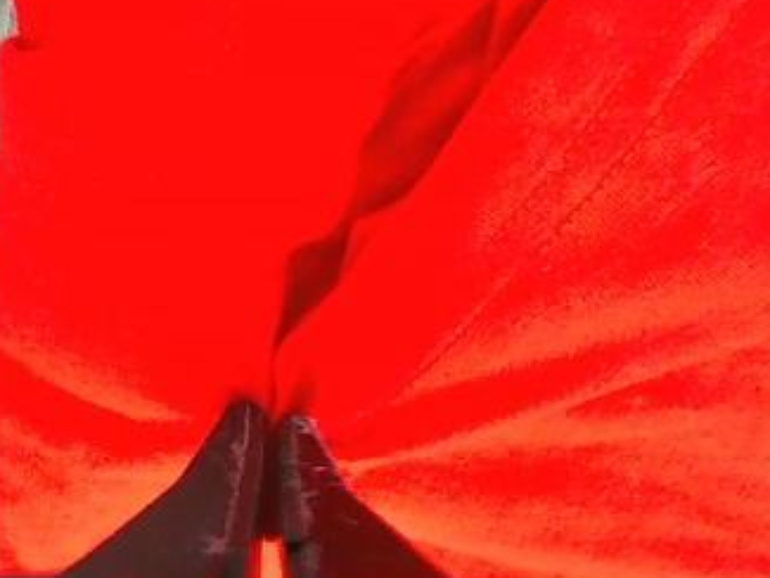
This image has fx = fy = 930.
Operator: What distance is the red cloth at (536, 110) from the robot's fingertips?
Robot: Distance from the claw tips to the red cloth at (536, 110) is estimated at 64 millimetres.
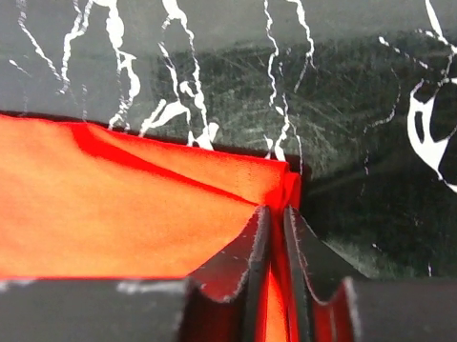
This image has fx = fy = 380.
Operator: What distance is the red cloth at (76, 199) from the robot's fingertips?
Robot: Distance from the claw tips to the red cloth at (76, 199) is estimated at 110 millimetres.
